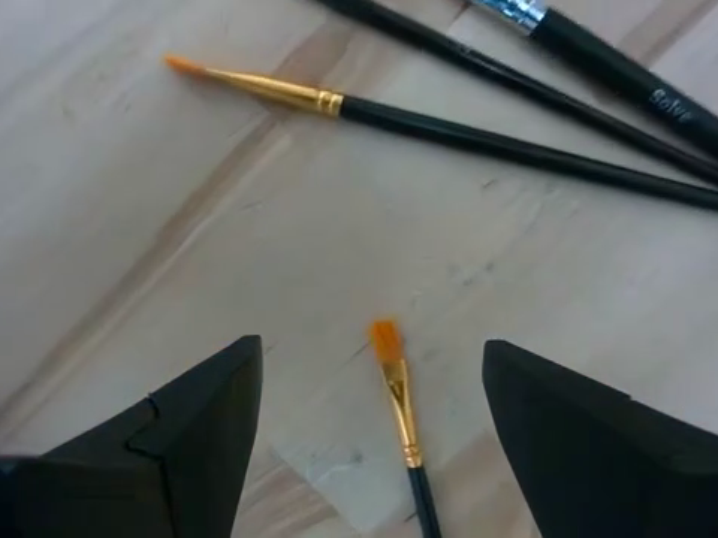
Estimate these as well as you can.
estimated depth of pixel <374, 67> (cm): 12.4
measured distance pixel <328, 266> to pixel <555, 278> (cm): 6.2
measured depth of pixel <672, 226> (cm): 13.4
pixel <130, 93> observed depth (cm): 12.1
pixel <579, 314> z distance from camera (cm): 13.6
